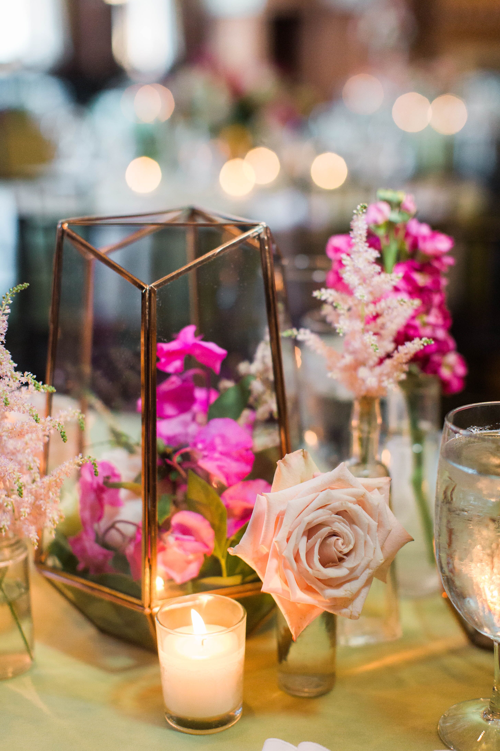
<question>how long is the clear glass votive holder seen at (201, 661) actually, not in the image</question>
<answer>About 7.0 centimeters</answer>
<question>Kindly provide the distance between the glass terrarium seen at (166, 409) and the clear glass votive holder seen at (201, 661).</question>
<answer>About 13.6 centimeters</answer>
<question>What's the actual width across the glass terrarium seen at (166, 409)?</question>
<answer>About 14.1 centimeters</answer>
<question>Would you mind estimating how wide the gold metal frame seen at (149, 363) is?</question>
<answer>About 13.0 centimeters</answer>
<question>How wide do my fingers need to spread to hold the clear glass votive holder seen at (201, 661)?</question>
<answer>About 4.2 centimeters</answer>
